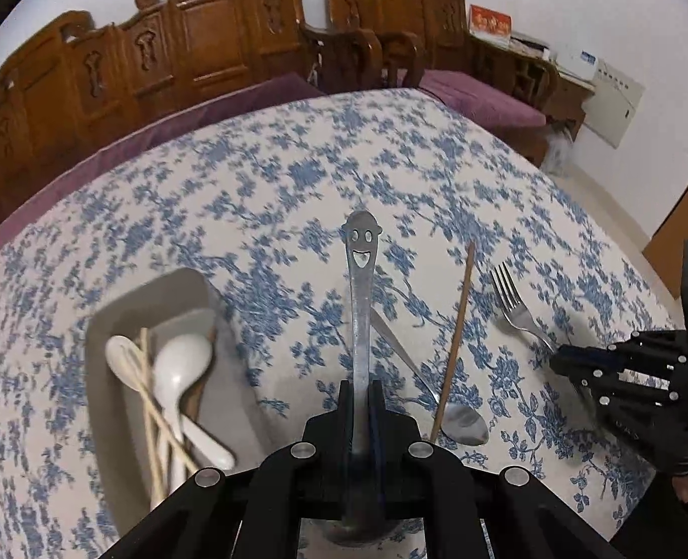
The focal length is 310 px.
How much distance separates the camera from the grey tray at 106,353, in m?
0.203 m
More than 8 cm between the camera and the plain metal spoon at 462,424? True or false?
true
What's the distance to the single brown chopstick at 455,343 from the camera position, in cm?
23.5 cm
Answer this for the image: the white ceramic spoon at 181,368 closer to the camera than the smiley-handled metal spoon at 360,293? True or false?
false
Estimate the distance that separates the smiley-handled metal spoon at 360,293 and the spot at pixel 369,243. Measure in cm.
2.9 cm
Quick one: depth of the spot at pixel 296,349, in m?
0.237 m
